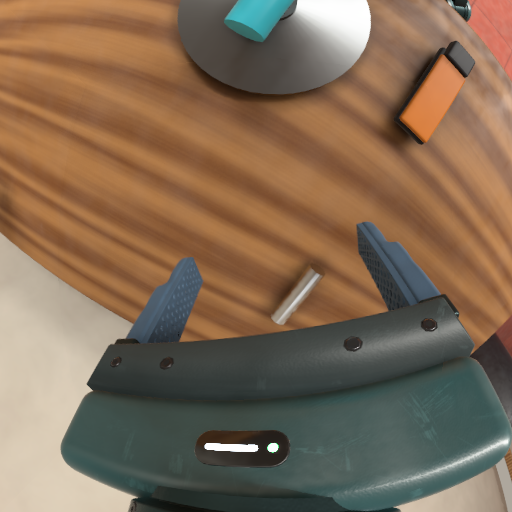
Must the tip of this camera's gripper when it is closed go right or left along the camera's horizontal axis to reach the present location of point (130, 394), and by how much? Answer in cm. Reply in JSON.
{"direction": "left", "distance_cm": 4.7}

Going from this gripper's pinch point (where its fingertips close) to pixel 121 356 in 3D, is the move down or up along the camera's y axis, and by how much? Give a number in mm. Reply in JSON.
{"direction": "down", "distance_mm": 34}

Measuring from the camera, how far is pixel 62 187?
25.7 centimetres

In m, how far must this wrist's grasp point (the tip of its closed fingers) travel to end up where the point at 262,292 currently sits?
0.169

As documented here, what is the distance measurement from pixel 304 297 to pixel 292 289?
0.017 m

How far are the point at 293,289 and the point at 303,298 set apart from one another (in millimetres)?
16

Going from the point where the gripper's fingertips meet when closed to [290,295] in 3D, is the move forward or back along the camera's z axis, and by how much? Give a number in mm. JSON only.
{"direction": "forward", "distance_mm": 141}

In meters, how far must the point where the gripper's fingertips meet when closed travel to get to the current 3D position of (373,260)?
0.060

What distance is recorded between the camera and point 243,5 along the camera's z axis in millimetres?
115

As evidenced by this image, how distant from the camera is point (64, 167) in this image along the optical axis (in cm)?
24.3

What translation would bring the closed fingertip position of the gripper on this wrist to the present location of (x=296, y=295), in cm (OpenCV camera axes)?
(3.5, 4.7, 13.6)

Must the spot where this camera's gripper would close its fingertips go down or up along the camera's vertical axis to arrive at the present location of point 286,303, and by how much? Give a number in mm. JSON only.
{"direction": "down", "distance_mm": 58}

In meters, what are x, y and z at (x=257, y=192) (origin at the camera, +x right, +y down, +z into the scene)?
(0.002, -0.065, 0.251)

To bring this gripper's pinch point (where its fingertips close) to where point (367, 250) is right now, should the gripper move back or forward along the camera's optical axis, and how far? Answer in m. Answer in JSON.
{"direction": "back", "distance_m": 0.029}

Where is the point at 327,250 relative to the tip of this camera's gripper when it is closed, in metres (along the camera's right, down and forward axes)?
(0.070, -0.005, 0.127)

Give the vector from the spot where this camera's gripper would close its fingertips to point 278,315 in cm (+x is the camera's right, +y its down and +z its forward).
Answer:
(1.6, 7.5, 15.4)

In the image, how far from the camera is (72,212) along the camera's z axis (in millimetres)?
275

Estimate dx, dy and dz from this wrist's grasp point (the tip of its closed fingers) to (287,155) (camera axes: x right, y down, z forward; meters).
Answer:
(0.019, -0.096, 0.078)

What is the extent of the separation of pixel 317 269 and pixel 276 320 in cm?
8.5

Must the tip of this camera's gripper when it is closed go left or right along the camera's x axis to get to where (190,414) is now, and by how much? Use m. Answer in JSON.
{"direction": "left", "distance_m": 0.026}
